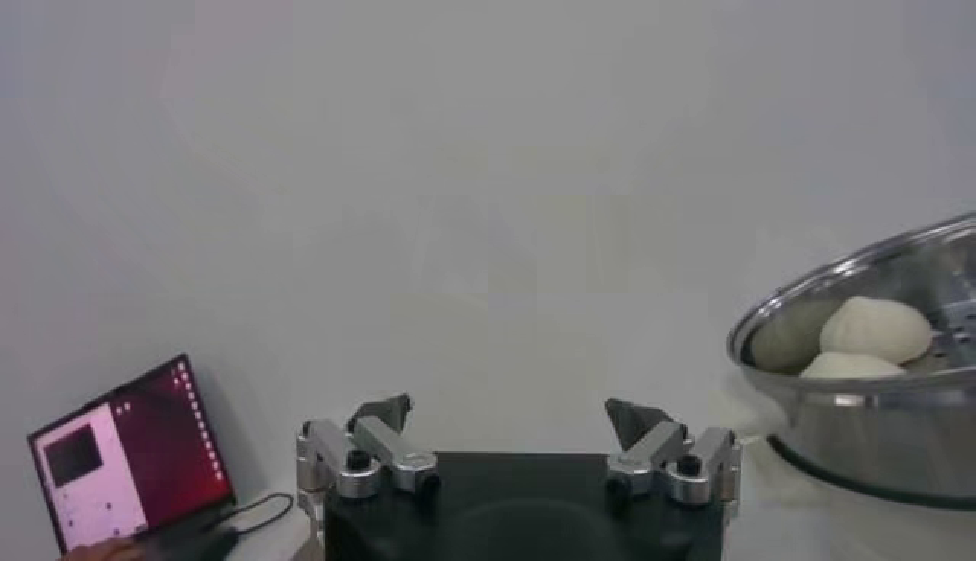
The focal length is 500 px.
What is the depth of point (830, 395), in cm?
28.5
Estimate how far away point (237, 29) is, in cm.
77.0
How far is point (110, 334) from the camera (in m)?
0.843
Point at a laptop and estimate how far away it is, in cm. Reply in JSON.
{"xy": [124, 456], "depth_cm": 80.7}
